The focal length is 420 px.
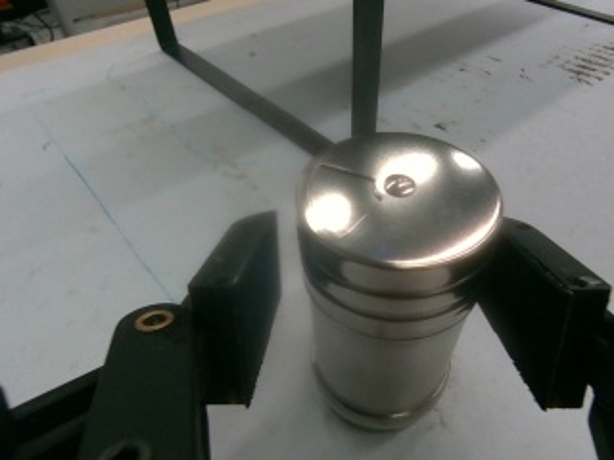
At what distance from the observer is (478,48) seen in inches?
11.89

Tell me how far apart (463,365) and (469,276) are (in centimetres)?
8.5

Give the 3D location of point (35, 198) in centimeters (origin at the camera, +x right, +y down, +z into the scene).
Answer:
(-12.9, -1.5, 20.8)

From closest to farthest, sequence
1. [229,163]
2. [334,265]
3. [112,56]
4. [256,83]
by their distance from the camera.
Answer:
[334,265], [229,163], [256,83], [112,56]

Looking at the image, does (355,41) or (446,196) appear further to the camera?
(355,41)

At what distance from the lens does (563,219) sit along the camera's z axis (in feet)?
0.591

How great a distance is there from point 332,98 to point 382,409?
0.205 m

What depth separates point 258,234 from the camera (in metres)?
0.086

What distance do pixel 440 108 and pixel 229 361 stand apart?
0.726 feet

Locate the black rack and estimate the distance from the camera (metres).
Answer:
(240, 87), 0.273 metres

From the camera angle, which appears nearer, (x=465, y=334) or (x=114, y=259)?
(x=465, y=334)

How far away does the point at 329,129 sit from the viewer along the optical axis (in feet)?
0.776

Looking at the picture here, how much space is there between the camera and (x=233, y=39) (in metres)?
0.327

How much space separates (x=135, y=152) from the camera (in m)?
0.230

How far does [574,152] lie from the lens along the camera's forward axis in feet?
0.696

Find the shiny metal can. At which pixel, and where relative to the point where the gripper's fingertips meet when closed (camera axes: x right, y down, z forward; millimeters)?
(392, 278), offset (-5, 0, -50)

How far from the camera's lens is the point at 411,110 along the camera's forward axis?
9.71 inches

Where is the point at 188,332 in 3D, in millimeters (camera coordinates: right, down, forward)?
(-18, 16, 66)
